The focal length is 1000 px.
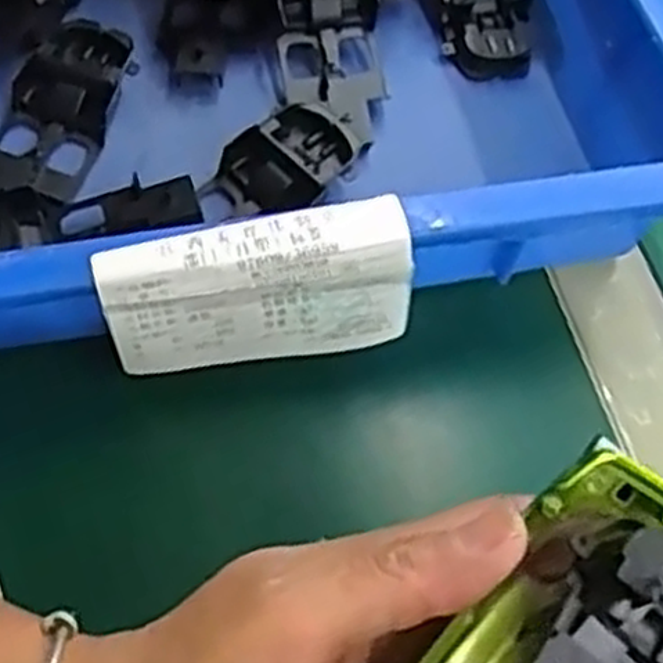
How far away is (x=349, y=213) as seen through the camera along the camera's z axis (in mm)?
322

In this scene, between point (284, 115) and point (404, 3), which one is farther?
point (404, 3)

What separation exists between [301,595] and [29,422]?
0.159 metres

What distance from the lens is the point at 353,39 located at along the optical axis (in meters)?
0.434

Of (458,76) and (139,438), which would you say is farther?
(458,76)

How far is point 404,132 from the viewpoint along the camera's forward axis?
424mm

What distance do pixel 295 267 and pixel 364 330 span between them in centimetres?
4.8

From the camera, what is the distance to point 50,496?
35.2 centimetres

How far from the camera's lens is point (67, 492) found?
0.354 metres

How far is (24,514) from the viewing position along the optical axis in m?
0.348

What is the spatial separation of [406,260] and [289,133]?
9.8cm

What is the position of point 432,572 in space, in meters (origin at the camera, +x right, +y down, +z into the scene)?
(0.022, 0.054, 0.242)

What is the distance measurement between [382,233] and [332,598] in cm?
12.3

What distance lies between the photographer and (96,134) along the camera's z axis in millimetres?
403

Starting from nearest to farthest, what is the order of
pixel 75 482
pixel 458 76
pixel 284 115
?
pixel 75 482, pixel 284 115, pixel 458 76

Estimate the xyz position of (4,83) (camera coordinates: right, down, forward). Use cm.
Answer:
(-13.9, -10.5, 40.4)

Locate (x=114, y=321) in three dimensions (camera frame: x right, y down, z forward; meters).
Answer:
(-0.072, -0.003, 0.328)

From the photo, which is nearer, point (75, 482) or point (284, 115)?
point (75, 482)

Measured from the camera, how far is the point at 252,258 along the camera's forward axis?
31.4cm

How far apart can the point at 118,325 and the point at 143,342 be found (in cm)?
1.3

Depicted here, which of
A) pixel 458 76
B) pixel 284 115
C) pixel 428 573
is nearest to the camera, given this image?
pixel 428 573

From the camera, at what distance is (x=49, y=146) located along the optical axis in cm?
40.3

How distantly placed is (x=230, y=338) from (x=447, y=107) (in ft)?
0.517
